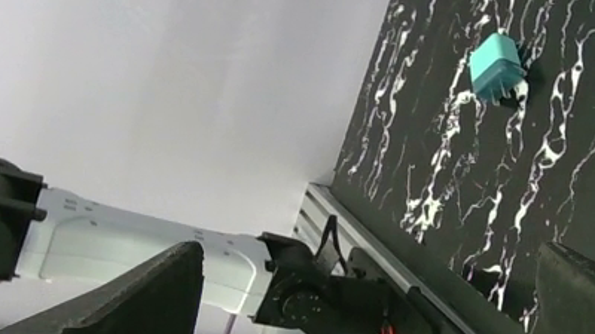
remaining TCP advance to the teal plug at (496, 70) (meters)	0.312
